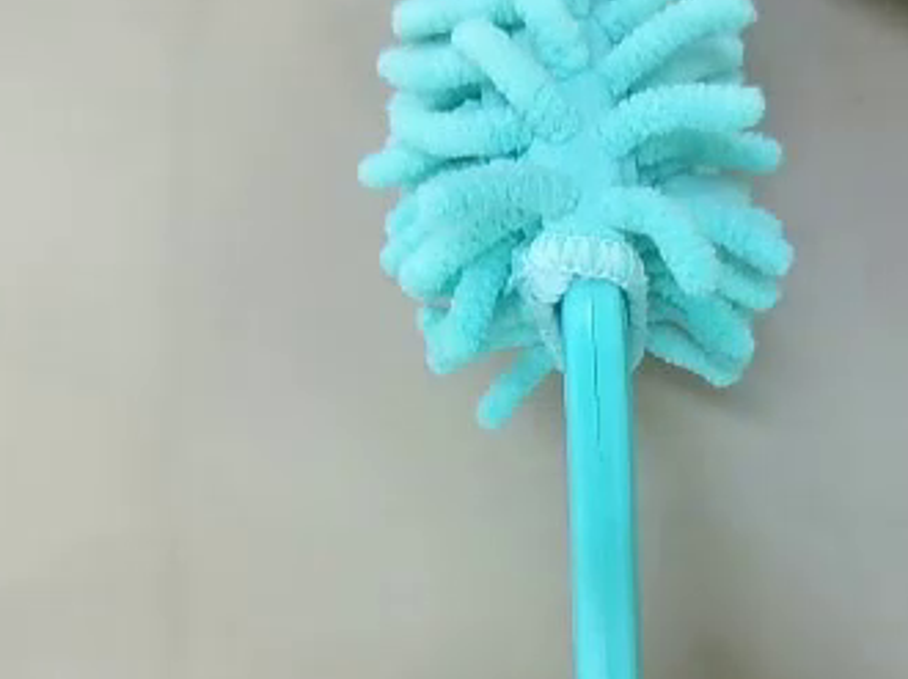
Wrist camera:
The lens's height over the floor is 0.26 m.
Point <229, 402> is 0.00 m above the floor.
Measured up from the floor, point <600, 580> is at 0.13 m.
